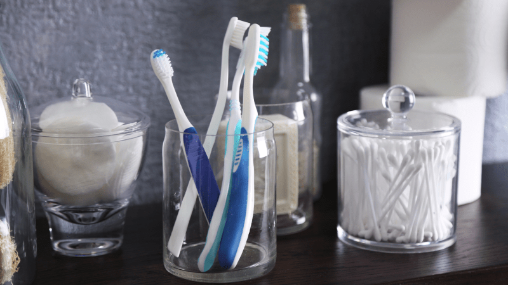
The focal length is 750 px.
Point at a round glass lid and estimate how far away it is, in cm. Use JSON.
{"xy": [398, 118], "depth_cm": 62.9}
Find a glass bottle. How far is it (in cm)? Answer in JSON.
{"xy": [298, 76], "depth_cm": 71.9}
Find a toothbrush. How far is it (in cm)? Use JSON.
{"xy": [243, 159], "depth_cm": 53.5}
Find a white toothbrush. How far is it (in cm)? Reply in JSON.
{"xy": [228, 170], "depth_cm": 53.9}
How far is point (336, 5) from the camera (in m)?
0.773
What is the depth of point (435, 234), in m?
0.604
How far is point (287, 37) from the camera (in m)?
0.710
